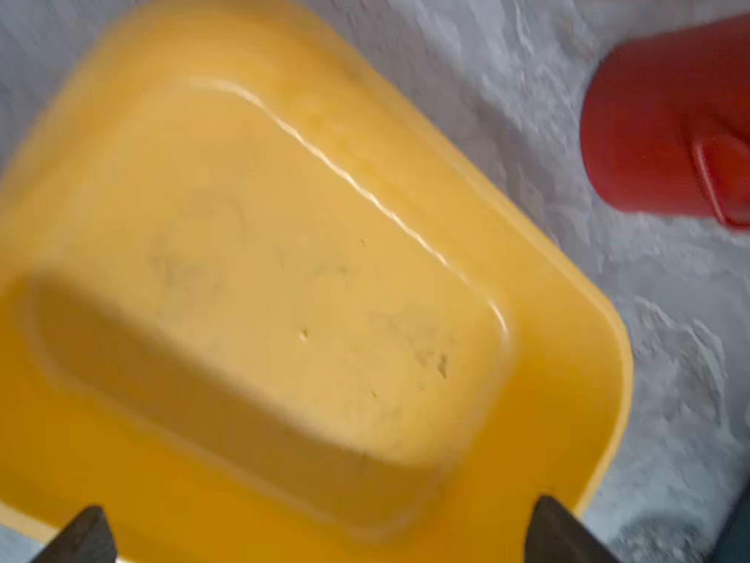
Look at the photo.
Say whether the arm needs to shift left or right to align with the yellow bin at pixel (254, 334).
It's left for the yellow bin.
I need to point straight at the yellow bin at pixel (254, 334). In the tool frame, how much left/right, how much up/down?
Shift 1.1 inches left and 1.9 inches down.
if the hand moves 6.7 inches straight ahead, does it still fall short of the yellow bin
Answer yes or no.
no
